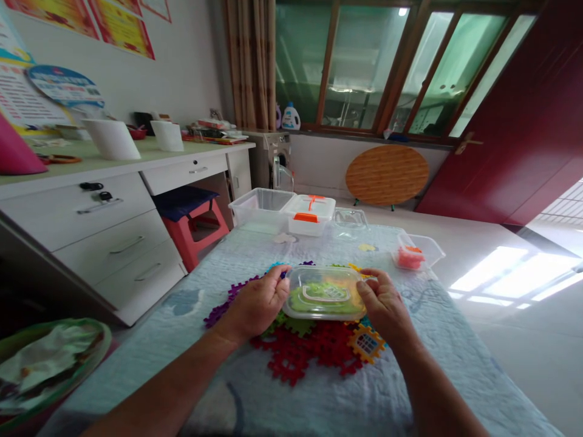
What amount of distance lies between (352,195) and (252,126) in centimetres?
139.1

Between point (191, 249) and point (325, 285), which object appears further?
point (191, 249)

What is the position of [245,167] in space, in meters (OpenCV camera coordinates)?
(-0.307, -0.465, 1.312)

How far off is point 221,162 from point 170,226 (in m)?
0.501

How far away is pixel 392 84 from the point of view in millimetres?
1480

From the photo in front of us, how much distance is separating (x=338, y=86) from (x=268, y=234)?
2.048 meters

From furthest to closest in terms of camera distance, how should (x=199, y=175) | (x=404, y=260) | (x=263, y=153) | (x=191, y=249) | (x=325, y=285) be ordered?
(x=263, y=153)
(x=191, y=249)
(x=199, y=175)
(x=404, y=260)
(x=325, y=285)

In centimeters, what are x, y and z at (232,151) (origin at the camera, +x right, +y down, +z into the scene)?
(-33.4, -51.1, 111.0)

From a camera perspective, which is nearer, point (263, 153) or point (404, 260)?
point (404, 260)

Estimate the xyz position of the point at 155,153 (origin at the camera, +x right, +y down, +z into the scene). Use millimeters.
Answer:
(-495, -318, 749)

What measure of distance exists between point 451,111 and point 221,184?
225.7 centimetres

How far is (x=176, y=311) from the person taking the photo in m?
0.377

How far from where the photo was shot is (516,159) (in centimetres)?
147.3

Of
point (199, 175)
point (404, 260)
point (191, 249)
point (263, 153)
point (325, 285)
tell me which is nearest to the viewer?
point (325, 285)

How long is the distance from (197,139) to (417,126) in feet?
7.144

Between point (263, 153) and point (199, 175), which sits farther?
point (263, 153)

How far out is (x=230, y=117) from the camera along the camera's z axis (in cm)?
193.3

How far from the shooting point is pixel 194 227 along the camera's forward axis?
1.432 m

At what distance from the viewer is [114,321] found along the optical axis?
769 millimetres

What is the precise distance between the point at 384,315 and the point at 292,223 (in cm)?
42.4

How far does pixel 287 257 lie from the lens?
1.698 feet

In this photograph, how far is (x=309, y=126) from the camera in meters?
1.920

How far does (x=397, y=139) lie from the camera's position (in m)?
1.702
